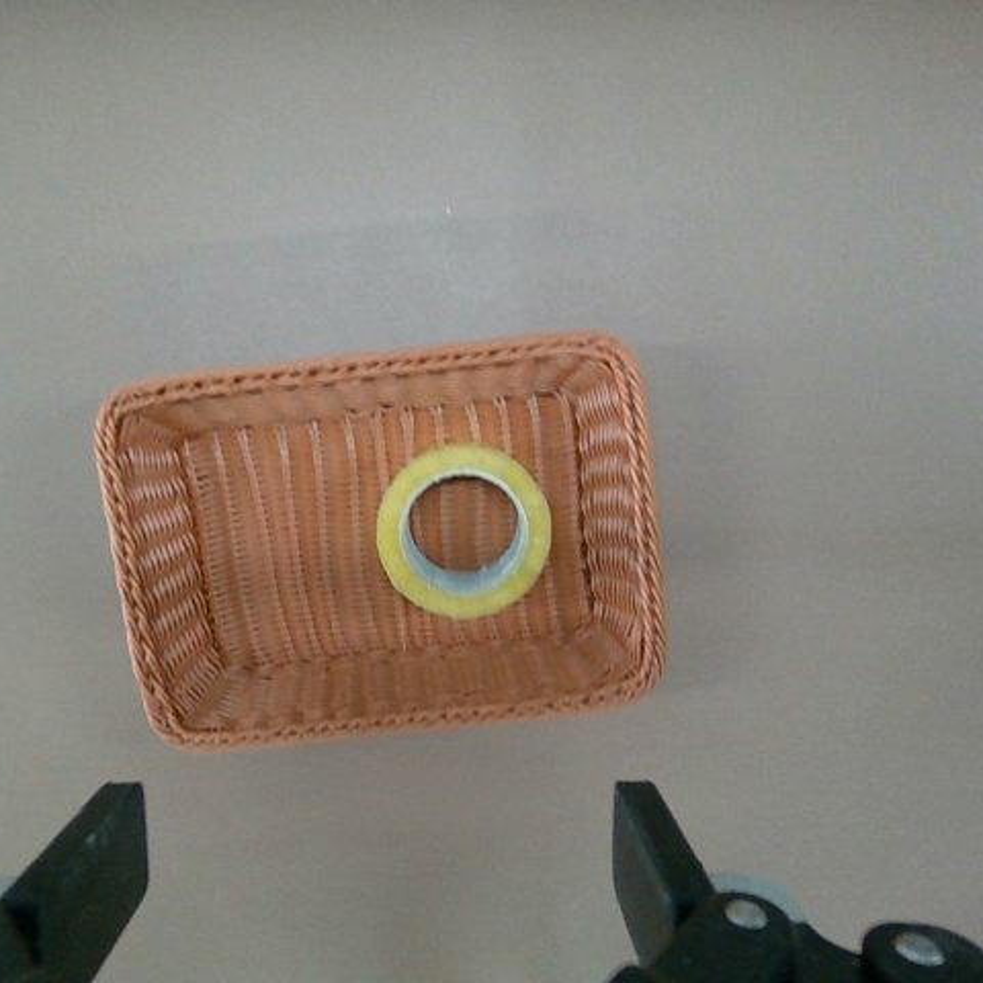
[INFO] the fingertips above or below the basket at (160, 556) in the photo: below
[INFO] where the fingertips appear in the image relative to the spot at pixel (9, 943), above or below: above
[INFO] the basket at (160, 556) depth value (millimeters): 510
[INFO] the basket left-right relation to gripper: left
